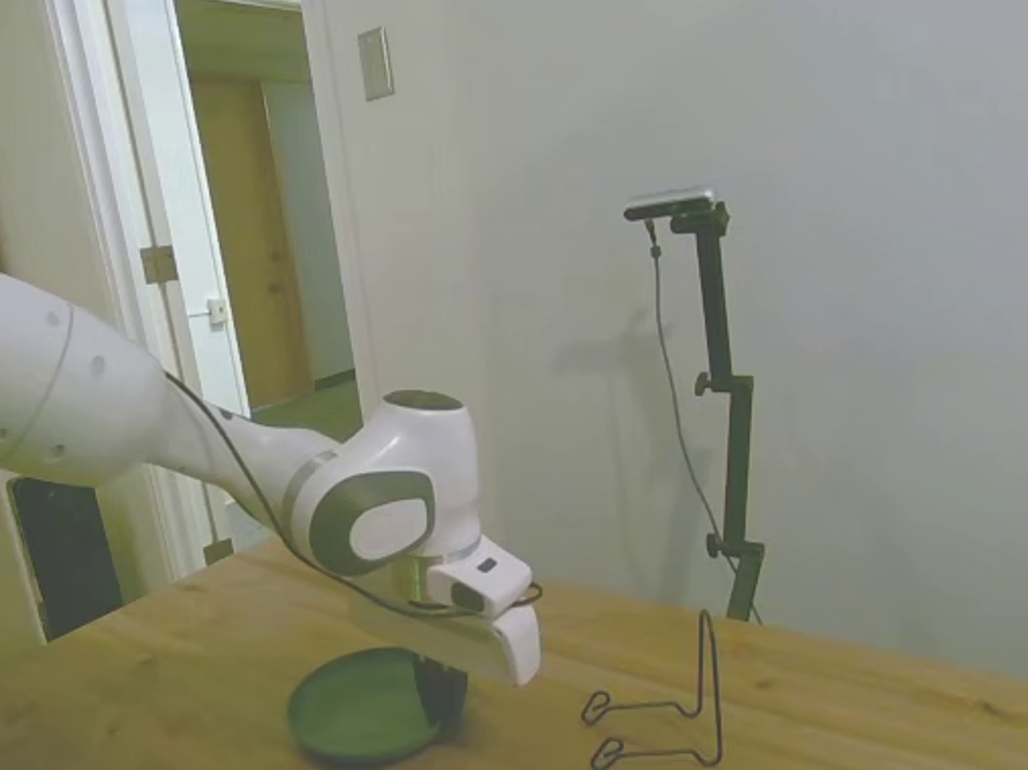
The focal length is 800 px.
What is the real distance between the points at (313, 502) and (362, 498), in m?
0.038
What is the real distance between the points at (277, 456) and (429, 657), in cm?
24.8
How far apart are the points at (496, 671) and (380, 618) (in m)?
0.131
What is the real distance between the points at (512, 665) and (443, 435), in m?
0.208
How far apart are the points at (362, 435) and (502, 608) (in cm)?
18.5
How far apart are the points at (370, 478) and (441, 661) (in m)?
0.234
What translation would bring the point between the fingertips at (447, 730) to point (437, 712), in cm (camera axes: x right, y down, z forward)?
-1.1, -2.4, -1.6
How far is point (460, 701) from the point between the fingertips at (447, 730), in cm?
4.4
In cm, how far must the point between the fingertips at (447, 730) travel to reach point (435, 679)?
6.7
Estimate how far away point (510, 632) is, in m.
0.669
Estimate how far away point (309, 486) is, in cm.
61.9
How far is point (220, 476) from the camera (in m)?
0.666
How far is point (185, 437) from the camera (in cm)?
62.9
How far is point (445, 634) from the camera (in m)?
0.726
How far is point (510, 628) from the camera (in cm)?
66.9
